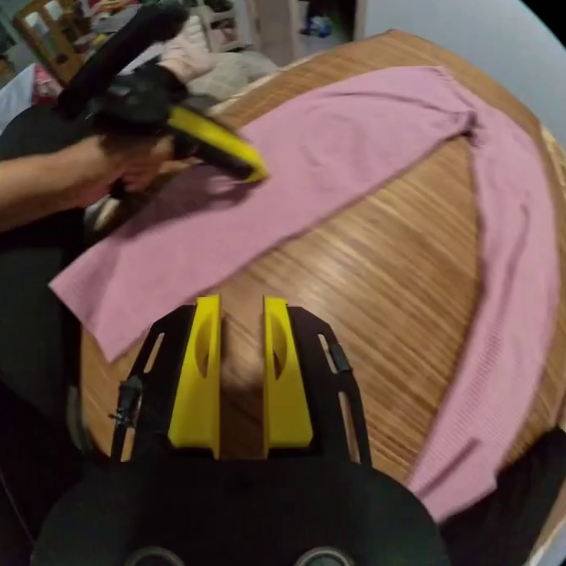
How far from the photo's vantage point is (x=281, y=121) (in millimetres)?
368

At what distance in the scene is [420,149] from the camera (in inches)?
13.79

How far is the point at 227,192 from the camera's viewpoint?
1.032 ft

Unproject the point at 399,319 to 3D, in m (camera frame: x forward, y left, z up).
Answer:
(0.267, -0.145, -0.041)

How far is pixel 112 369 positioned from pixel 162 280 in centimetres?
14.0

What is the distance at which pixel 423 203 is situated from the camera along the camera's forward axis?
326mm

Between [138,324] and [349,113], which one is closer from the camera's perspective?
[138,324]

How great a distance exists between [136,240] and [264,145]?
0.826ft

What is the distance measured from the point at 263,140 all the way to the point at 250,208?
0.475 feet

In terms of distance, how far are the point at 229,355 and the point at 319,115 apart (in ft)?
1.415

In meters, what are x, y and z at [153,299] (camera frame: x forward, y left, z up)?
(0.267, 0.166, -0.018)

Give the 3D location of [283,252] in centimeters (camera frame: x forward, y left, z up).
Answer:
(29.4, -0.1, 3.8)

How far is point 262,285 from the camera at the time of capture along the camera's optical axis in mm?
280

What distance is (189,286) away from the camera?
0.896ft

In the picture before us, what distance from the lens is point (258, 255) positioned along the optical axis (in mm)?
289

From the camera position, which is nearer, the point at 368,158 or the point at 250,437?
the point at 250,437

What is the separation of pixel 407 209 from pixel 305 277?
0.644 feet

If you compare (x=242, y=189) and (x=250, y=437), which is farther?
(x=242, y=189)

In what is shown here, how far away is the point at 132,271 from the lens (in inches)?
10.87

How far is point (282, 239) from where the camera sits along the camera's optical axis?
0.294m

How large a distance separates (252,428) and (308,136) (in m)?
0.435
